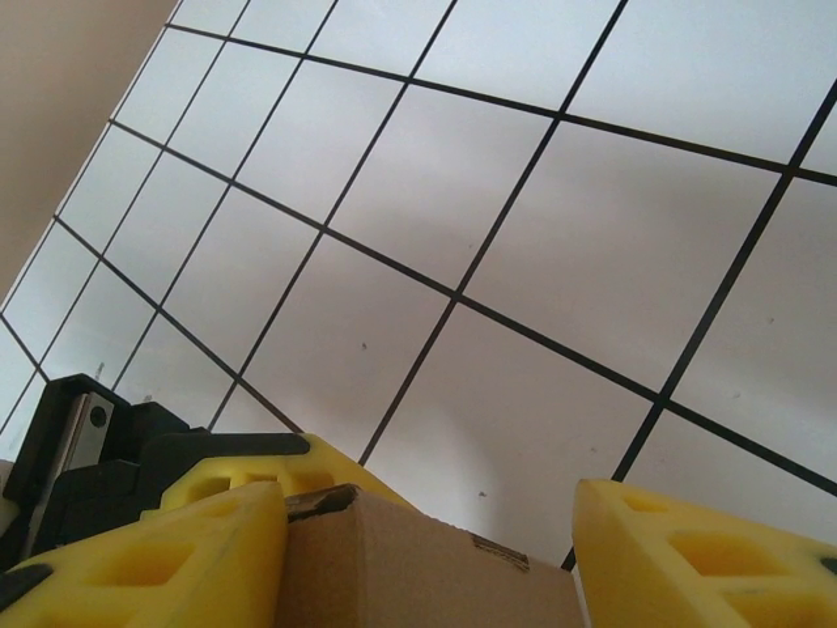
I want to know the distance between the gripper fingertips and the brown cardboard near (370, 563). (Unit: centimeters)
1.4 cm from the fingertips.
